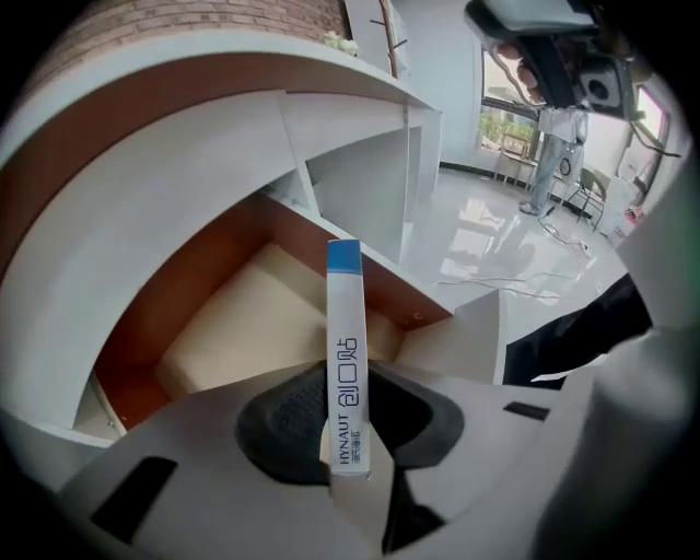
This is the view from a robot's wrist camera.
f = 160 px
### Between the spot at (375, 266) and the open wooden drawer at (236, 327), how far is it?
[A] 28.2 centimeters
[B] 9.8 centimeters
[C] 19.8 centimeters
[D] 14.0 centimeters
C

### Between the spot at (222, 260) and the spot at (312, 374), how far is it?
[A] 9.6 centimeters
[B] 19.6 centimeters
B

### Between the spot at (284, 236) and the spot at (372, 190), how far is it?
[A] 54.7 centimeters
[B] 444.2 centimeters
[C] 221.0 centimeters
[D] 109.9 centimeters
A

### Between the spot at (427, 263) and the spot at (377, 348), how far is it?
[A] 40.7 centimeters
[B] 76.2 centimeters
B

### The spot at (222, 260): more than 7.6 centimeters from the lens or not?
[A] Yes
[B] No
A

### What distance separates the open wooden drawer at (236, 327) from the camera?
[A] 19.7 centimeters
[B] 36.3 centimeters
A

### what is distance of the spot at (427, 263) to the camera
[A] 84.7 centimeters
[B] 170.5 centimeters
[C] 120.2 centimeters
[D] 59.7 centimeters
A

